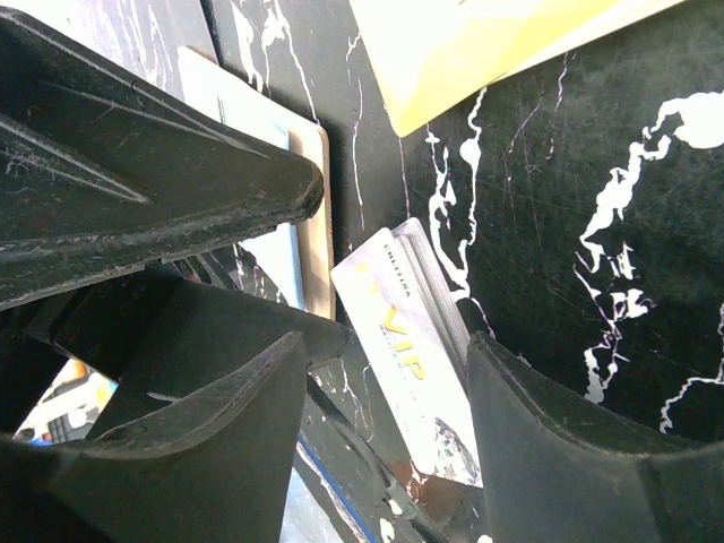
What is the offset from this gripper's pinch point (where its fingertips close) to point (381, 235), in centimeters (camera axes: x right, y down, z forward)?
(-0.1, -3.2, 0.8)

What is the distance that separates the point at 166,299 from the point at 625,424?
18.1 centimetres

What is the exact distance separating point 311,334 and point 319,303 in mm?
39

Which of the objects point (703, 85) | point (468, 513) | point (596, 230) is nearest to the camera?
point (703, 85)

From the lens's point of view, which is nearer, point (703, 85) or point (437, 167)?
point (703, 85)

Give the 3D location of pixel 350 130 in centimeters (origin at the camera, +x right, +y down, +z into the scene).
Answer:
(-0.4, -4.9, 17.1)

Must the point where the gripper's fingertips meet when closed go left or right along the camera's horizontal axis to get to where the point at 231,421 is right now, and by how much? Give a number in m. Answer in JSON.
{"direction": "left", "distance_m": 0.029}

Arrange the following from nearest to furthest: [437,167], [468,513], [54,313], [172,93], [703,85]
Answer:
1. [703,85]
2. [437,167]
3. [54,313]
4. [468,513]
5. [172,93]

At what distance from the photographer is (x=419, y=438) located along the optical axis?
0.587 feet

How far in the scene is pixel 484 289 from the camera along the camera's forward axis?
0.139 meters

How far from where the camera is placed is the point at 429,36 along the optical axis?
10.9 centimetres

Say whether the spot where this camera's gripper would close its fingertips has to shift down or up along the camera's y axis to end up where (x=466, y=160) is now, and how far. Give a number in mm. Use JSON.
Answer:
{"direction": "up", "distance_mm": 50}

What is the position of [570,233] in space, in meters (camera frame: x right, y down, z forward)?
(0.047, -0.009, 0.107)

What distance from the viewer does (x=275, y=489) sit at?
0.112 meters

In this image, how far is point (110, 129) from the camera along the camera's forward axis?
0.376ft

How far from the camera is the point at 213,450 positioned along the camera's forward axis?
0.244 feet

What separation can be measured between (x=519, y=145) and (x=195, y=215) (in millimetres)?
74

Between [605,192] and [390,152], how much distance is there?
0.074 meters

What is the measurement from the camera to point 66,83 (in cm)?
11.9

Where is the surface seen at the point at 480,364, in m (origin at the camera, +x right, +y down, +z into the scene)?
(0.032, 0.025, 0.129)

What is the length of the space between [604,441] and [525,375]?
0.037m

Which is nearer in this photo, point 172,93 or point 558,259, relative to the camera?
point 558,259

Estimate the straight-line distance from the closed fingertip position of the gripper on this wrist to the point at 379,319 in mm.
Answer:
26

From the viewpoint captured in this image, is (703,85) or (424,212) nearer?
(703,85)

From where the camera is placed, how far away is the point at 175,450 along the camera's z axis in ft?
0.207

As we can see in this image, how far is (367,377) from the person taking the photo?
0.230 meters
